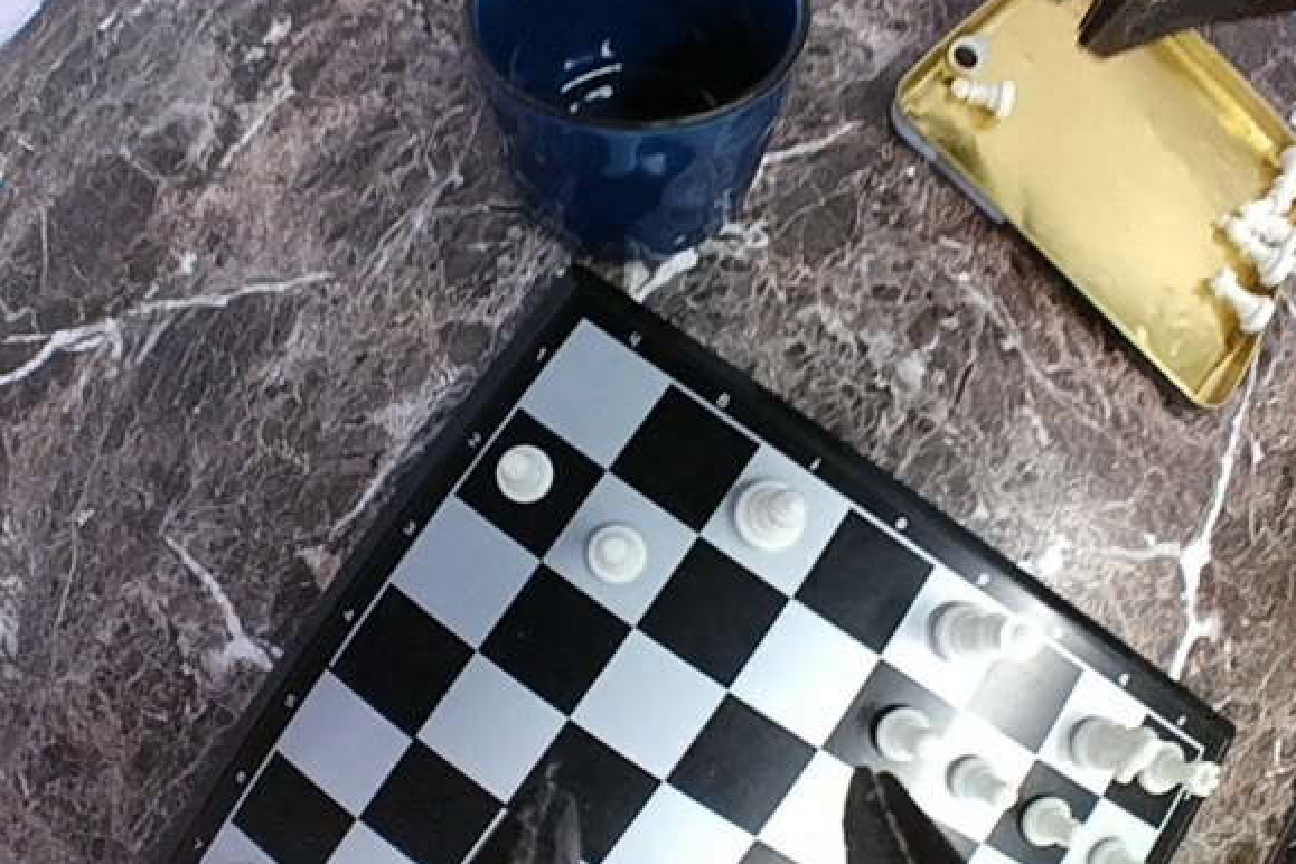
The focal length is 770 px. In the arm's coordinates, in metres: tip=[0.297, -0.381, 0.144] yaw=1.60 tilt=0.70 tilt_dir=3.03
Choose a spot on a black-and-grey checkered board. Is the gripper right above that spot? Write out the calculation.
Black-and-grey checkered board: pixel (701, 699)
Spot straight below the gripper: (666, 713)
Offset right in the picture ~ 0.010 m
Offset up in the picture ~ 0.004 m
Picture right, in the arm's axes = (cos(yaw), sin(yaw)) = (cos(1.60), sin(1.60)) = (-0.029, 1.000)
Picture up, in the arm's axes = (-sin(yaw), cos(yaw)) = (-1.000, -0.029)
Move = offset right * picture right + offset up * picture up = 0.010 * (-0.029, 1.000) + 0.004 * (-1.000, -0.029) = (-0.004, 0.010) m
Target = tip + move = (0.297, -0.381) + (-0.004, 0.010) = (0.293, -0.371) m
Length of the move = sqrt((-0.004)**2 + 0.010**2) = 0.011 m
Lined up (within 0.02 m)? 0.011 < 0.02, so yes
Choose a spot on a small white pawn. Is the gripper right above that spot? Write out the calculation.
Small white pawn: pixel (1109, 860)
Spot straight below the gripper: (666, 713)
Offset right in the picture ~ 0.138 m
Offset up in the picture ~ -0.062 m
Picture right, in the arm's axes = (cos(yaw), sin(yaw)) = (cos(1.60), sin(1.60)) = (-0.029, 1.000)
Picture up, in the arm's axes = (-sin(yaw), cos(yaw)) = (-1.000, -0.029)
Move = offset right * picture right + offset up * picture up = 0.138 * (-0.029, 1.000) + (-0.062) * (-1.000, -0.029) = (0.058, 0.140) m
Target = tip + move = (0.297, -0.381) + (0.058, 0.140) = (0.355, -0.241) m
Length of the move = sqrt(0.058**2 + 0.140**2) = 0.152 m
Lined up (within 0.02 m)? 0.152 >= 0.02, so no
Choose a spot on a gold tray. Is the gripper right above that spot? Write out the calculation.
Gold tray: pixel (1120, 157)
Spot straight below the gripper: (666, 713)
Offset right in the picture ~ 0.190 m
Offset up in the picture ~ 0.199 m
Picture right, in the arm's axes = (cos(yaw), sin(yaw)) = (cos(1.60), sin(1.60)) = (-0.029, 1.000)
Picture up, in the arm's axes = (-sin(yaw), cos(yaw)) = (-1.000, -0.029)
Move = offset right * picture right + offset up * picture up = 0.190 * (-0.029, 1.000) + 0.199 * (-1.000, -0.029) = (-0.205, 0.184) m
Target = tip + move = (0.297, -0.381) + (-0.205, 0.184) = (0.092, -0.197) m
Length of the move = sqrt((-0.205)**2 + 0.184**2) = 0.275 m
Lined up (within 0.02 m)? 0.275 >= 0.02, so no
